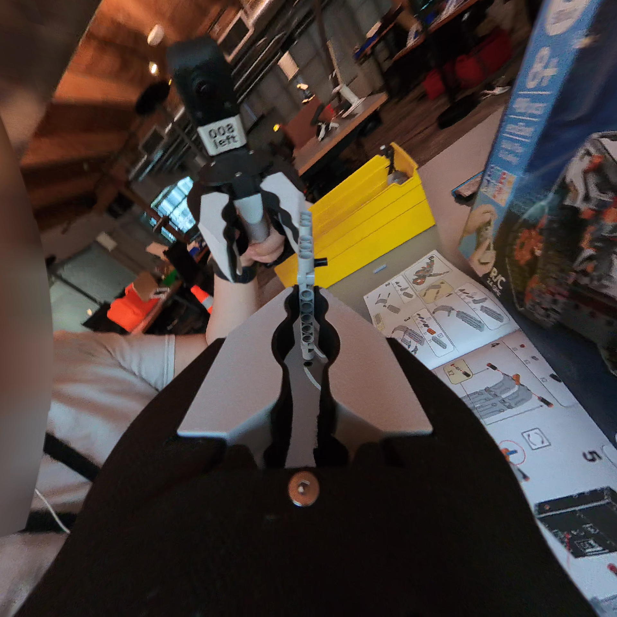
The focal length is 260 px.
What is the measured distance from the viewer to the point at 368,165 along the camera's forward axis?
0.54m

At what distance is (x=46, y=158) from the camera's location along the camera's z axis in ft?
13.53

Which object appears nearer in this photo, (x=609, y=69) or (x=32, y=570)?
(x=609, y=69)

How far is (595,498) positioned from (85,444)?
457mm

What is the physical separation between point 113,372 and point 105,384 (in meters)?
0.02

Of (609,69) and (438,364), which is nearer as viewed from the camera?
(609,69)

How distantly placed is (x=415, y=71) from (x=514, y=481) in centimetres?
596.4

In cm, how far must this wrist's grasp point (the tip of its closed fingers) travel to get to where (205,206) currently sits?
12.8

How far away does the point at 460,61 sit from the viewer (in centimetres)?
281.0

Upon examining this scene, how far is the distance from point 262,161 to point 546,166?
0.22m

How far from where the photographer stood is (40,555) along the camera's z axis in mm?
236

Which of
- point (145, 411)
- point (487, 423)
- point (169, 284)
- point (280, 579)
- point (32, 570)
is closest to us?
point (280, 579)

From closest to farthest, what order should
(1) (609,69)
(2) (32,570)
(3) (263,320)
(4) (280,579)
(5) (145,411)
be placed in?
1. (4) (280,579)
2. (5) (145,411)
3. (3) (263,320)
4. (1) (609,69)
5. (2) (32,570)

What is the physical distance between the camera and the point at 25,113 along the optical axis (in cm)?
225.8

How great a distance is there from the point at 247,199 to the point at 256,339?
0.651 feet

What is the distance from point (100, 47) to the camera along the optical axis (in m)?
3.75

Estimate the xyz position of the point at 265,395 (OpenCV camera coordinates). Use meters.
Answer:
(-0.012, 0.025, 0.073)

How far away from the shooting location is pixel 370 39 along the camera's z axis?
464.3cm

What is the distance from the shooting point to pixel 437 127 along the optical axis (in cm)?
279.5

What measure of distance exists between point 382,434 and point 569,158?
210 mm

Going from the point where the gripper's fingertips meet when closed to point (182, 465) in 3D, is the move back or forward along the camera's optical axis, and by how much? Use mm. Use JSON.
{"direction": "back", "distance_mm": 96}

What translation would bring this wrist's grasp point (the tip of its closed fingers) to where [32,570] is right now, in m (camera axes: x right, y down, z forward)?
(-0.242, 0.245, 0.076)

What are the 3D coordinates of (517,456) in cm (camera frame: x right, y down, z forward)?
(14.2, 10.1, 17.6)

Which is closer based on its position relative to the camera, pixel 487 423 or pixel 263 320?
pixel 263 320

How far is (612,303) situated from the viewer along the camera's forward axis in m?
0.13

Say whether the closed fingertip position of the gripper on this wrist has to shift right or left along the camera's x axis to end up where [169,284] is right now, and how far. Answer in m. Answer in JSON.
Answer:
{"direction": "left", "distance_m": 1.788}

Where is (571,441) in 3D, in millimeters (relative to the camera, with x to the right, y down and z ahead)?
(167, 84, 164)
